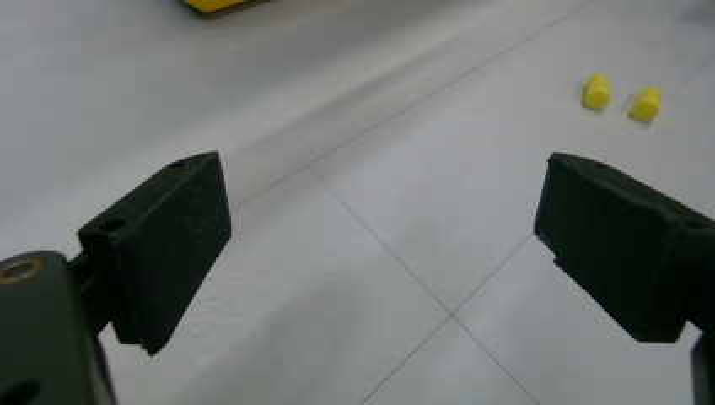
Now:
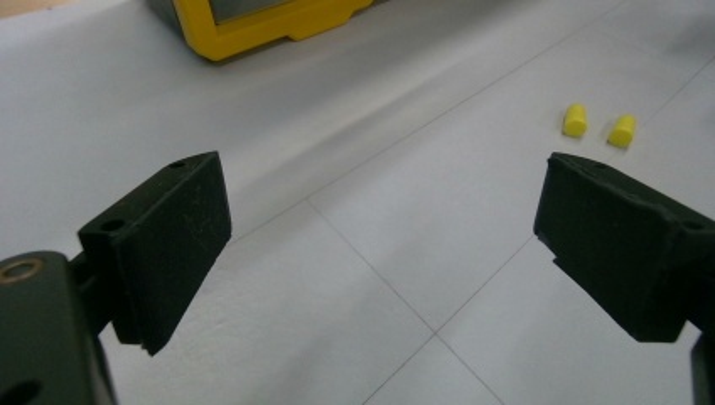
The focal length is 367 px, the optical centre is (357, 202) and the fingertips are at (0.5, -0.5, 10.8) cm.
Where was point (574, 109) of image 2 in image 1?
[596, 78]
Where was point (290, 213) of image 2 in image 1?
[291, 181]
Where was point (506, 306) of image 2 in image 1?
[527, 286]
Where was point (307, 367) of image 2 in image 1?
[311, 349]
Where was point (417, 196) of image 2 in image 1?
[429, 166]
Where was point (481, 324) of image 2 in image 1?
[500, 306]
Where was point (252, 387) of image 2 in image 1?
[248, 372]
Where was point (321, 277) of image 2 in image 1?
[325, 252]
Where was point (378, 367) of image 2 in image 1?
[390, 350]
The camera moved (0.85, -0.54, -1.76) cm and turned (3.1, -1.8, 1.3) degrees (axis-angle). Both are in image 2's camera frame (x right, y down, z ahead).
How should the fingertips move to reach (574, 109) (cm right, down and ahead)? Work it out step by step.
Same point in image 1: (596, 78)
Lens distortion: small
With the camera's turn undone = (596, 78) rotated by (-3.1, 1.8, -1.3) degrees = (606, 92)
Disparity in x = 606 − 574 = 32 px
Pixels from centre = 606 − 357 = 249 px
Depth = (focal length × move right − pixels from centre × move ahead) ÷ disparity = (367 × 0.85 − 249 × (-1.76)) ÷ 32 = (311.95 − (-438.24)) ÷ 32 = 750.19 ÷ 32 = 23.4 cm
Right of the camera ≈ 14.0 cm
Down from the camera ≈ -6.0 cm
Offset = (right, down, depth) − fingertips = (14.0, -6.0, 23.4) − (0.5, -0.5, 10.8) = (13.5, -5.5, 12.6) cm
Between the fingers? no
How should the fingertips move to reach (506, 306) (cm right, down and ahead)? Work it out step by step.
Same point in image 1: (527, 286)
Lens distortion: small
With the camera's turn undone = (527, 286) rotated by (-3.1, 1.8, -1.3) degrees = (546, 305)
Disparity in x = 546 − 506 = 40 px
Pixels from centre = 546 − 357 = 189 px
Depth = (focal length × move right − pixels from centre × move ahead) ÷ disparity = (367 × 0.85 − 189 × (-1.76)) ÷ 40 = (311.95 − (-332.64)) ÷ 40 = 644.59 ÷ 40 = 16.1 cm
Right of the camera = (x − centre x) × depth ÷ focal length = (506 − 357) × 16.1 ÷ 367 = 6.5 cm
Down from the camera = (y − centre y) × depth ÷ focal length = (306 − 202) × 16.1 ÷ 367 = 4.6 cm
Offset = (right, down, depth) − fingertips = (6.5, 4.6, 16.1) − (0.5, -0.5, 10.8) = (6.0, 5.1, 5.3) cm
Between the fingers? no
